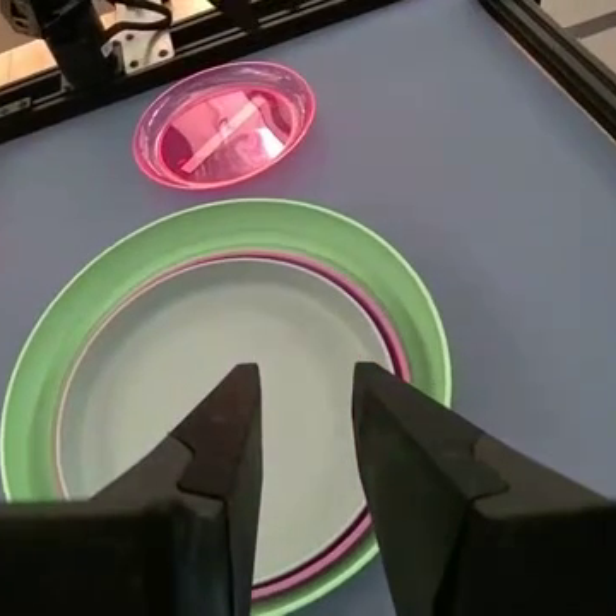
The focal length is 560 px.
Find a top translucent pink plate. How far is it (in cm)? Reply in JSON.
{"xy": [226, 122], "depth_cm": 49.0}
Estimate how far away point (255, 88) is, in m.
0.504
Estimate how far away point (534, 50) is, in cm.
44.6
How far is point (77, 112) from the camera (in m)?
0.565
